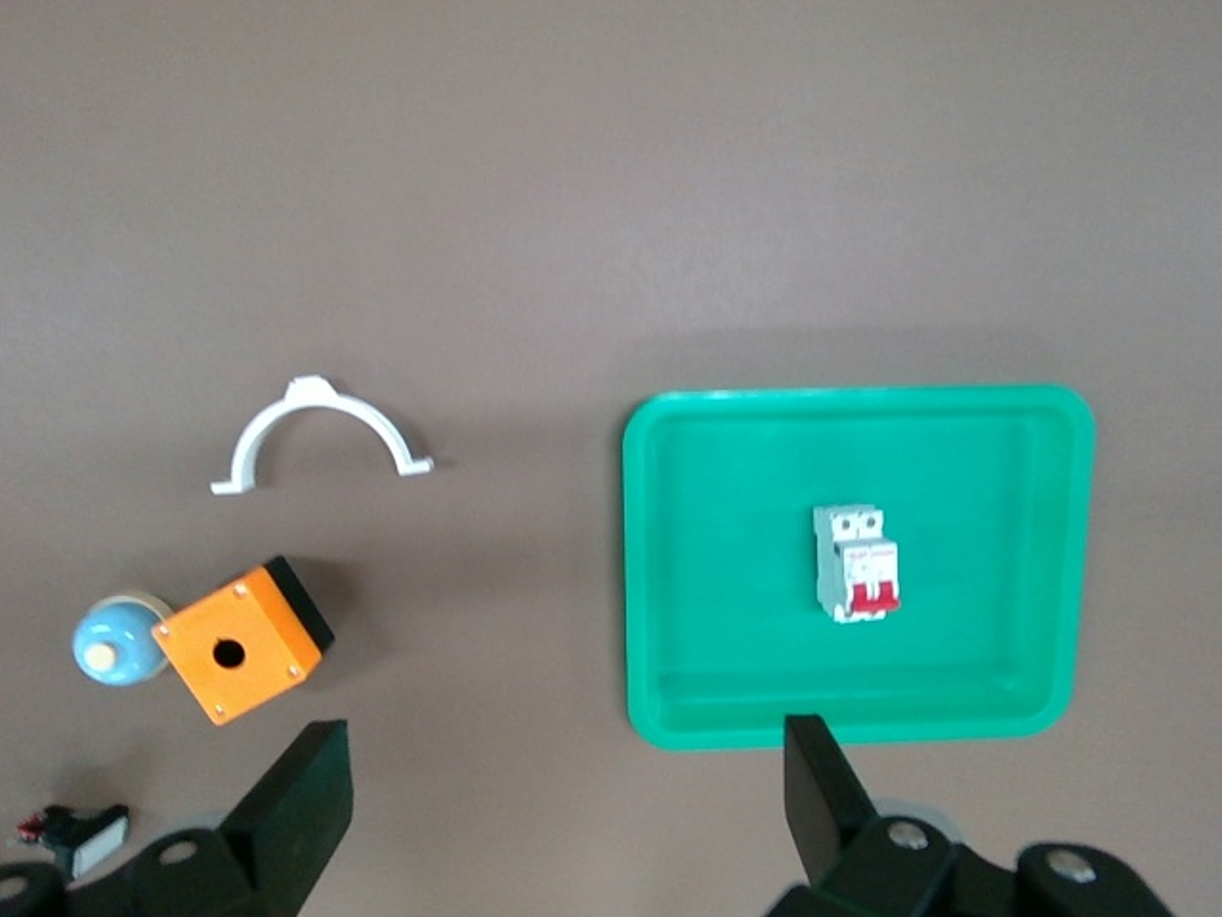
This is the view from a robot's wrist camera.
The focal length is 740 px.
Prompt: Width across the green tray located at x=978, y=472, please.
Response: Something like 13.1 in.

